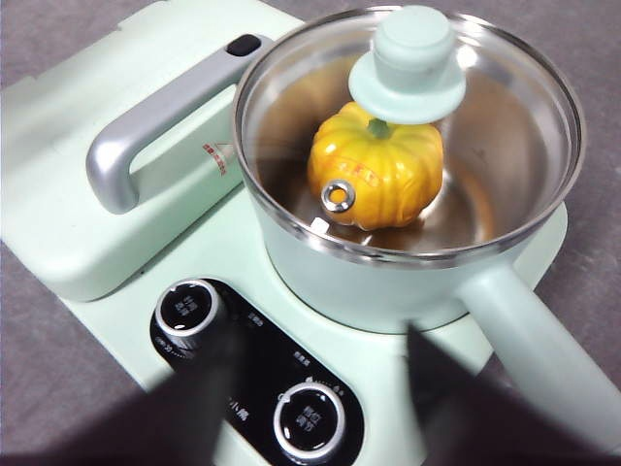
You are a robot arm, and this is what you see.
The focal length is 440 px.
Depth of the pumpkin located at (388, 185) from the viewer, in centimetres? 23.8 centimeters.
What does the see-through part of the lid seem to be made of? It seems to be made of clear glass.
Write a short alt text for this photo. A toy pumpkin sits inside a pale green pot with a clear lid, on a matching cooking appliance with two knobs.
What's the camera's distance to the pot located at (340, 282), in centimetres? 19.4 centimeters.
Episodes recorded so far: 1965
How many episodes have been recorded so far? 1965 episodes
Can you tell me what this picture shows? It shows a pale green electric cooker with two round control knobs and a lidded pot holding a small yellow-orange pumpkin, all resting on a grey surface.
